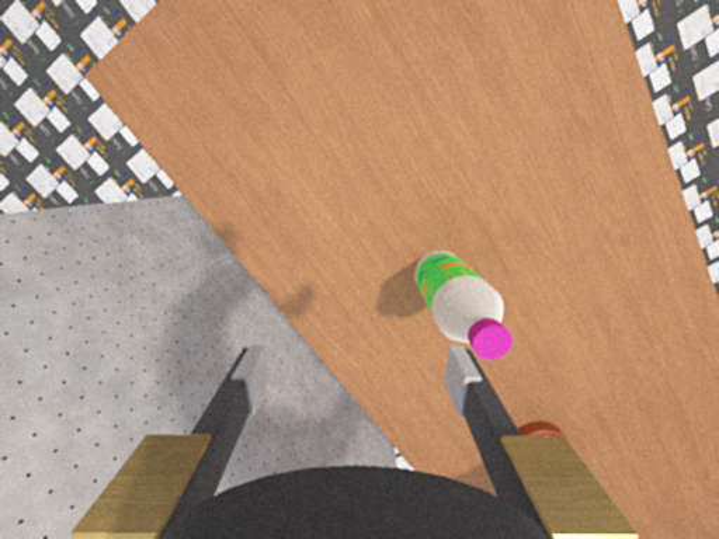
What's the range from the camera to the bottle at pixel [462, 303] in mm? Just the number.
=> 250
Of point [676, 299] and point [106, 294], which lies nearer to the camera?
=> point [676, 299]
distance from camera to point [268, 181] in mm? Just the number.
=> 350
Estimate depth: point [27, 465]. Use mm. Just the number.
=> 332
